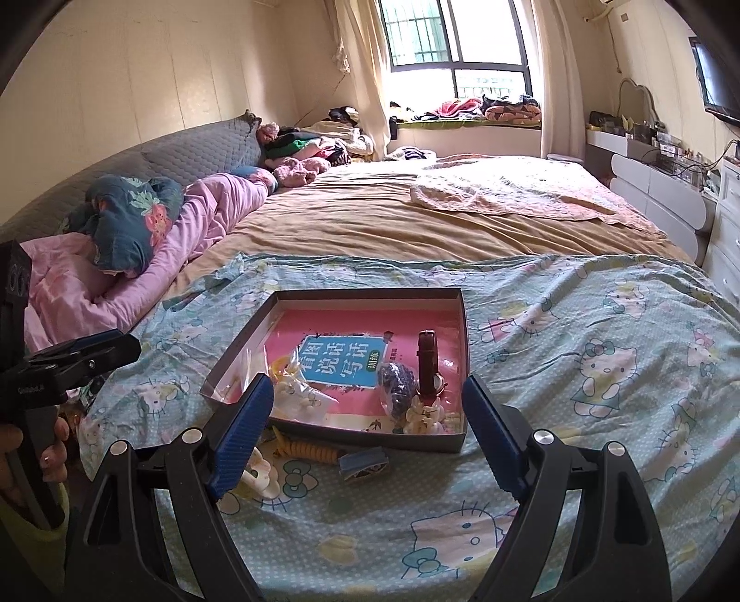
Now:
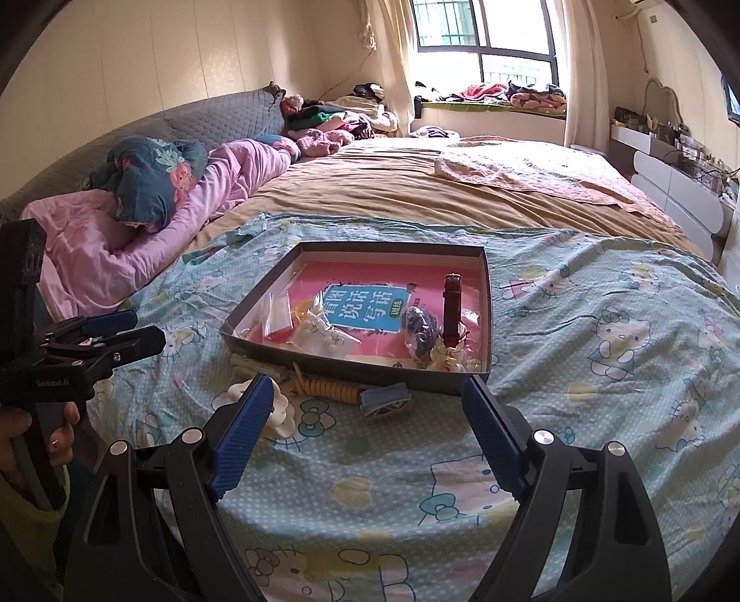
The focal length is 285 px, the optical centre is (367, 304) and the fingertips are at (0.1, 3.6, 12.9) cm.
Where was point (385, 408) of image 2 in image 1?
[364, 471]
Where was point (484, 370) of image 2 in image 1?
[462, 424]
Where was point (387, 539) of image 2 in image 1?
[372, 593]
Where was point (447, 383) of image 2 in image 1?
[424, 443]
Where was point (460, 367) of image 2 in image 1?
[437, 427]
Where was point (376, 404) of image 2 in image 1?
[355, 469]
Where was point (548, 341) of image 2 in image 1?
[529, 386]
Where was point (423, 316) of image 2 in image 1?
[398, 374]
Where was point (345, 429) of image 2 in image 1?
[327, 490]
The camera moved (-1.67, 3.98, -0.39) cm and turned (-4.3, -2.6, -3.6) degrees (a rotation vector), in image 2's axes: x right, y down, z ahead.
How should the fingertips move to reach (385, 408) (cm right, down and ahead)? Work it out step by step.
Same point in image 1: (364, 471)
Lens distortion: too large to triangulate
Depth by eye ≈ 23.0 cm
Right of the camera ≈ 1.6 cm
Down from the camera ≈ 8.8 cm
Offset = (right, down, depth) − fingertips = (1.6, 8.8, 23.0) − (0.1, 3.6, 12.9) = (1.5, 5.2, 10.1) cm
Between the fingers? no
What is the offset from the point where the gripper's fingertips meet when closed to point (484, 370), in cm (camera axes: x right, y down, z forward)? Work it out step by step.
Same point in image 1: (462, 424)
Lens distortion: too large to triangulate
Depth by eye ≈ 24.5 cm
Right of the camera ≈ 10.9 cm
Down from the camera ≈ 6.1 cm
Offset = (right, down, depth) − fingertips = (10.9, 6.1, 24.5) − (0.1, 3.6, 12.9) = (10.8, 2.5, 11.6) cm
Between the fingers? no
